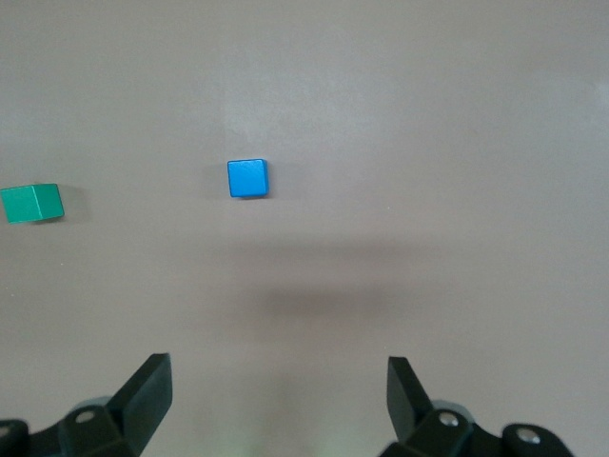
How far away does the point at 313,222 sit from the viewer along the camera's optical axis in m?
0.565

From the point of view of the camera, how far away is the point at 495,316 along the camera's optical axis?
590 mm

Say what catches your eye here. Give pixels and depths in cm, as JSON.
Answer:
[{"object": "green cube", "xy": [31, 203], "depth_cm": 51.2}, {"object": "blue cube", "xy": [247, 177], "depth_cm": 50.8}]

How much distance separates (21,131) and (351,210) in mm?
507

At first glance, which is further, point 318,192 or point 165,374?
point 318,192

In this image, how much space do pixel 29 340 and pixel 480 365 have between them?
744 mm

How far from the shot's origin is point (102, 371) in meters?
0.608

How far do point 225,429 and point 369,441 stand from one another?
24.7cm

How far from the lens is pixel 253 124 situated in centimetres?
54.0

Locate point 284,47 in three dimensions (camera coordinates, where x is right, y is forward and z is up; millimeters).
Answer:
(-33, 522, 260)

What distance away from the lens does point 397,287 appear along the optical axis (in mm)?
582

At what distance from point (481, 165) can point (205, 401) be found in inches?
23.02

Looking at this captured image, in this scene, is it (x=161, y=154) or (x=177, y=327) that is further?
(x=177, y=327)

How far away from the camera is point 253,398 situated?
616 mm

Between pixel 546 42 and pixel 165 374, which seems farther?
pixel 546 42

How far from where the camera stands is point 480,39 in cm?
52.0

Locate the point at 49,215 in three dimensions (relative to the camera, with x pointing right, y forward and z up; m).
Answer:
(-0.376, 0.532, 0.021)

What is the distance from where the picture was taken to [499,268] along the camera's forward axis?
0.577 m
